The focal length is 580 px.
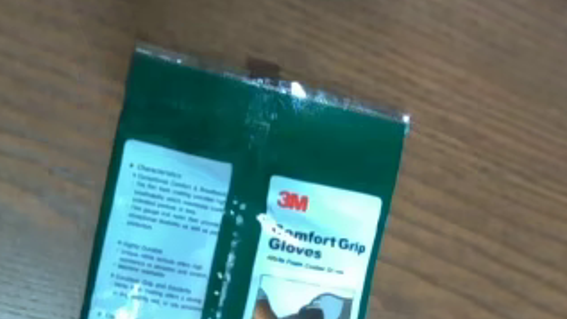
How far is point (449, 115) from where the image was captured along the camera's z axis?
1.052 ft

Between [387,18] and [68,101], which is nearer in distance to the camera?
[68,101]

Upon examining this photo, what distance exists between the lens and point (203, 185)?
0.269 m

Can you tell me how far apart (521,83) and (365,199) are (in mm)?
117

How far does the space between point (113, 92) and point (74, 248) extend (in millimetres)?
75

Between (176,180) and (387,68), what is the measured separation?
0.125 metres

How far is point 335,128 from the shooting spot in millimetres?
291

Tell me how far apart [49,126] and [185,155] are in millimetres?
63

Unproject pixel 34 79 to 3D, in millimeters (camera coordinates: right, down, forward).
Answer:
(-112, -36, 260)

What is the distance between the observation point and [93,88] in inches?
10.52

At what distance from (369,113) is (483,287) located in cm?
12.1

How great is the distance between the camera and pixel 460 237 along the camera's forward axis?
1.060 feet

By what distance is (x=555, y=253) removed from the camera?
0.341 m

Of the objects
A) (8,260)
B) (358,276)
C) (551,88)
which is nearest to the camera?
(8,260)

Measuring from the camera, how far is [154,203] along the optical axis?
264 mm

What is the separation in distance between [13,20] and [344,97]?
161 millimetres

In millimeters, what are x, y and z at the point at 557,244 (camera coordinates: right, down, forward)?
(158, 50, 342)

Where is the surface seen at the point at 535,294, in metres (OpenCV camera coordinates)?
(0.145, 0.078, 0.338)

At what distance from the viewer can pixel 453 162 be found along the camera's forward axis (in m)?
0.321

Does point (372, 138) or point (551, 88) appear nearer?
point (372, 138)

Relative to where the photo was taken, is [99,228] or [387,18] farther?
[387,18]

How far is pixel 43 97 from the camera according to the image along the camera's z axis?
26.1 cm

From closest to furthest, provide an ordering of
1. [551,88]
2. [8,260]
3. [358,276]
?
[8,260]
[358,276]
[551,88]
